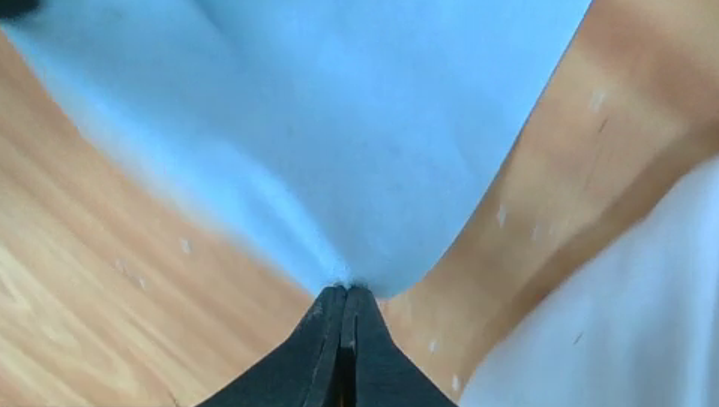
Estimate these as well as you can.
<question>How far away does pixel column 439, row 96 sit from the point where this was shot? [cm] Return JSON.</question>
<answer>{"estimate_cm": 18.0}</answer>
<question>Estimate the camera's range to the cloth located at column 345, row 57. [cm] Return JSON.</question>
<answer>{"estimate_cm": 18.3}</answer>
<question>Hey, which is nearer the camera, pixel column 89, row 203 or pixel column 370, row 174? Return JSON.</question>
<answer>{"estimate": "pixel column 370, row 174"}</answer>
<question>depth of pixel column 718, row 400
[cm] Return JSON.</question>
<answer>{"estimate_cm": 12.0}</answer>
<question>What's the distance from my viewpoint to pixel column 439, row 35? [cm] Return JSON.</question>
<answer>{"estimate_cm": 17.7}</answer>
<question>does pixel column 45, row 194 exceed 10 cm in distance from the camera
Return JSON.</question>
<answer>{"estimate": true}</answer>
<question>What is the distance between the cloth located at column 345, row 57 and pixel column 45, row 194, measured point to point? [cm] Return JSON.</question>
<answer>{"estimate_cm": 11.3}</answer>
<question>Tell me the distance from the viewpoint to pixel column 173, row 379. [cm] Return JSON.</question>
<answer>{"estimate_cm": 22.0}</answer>
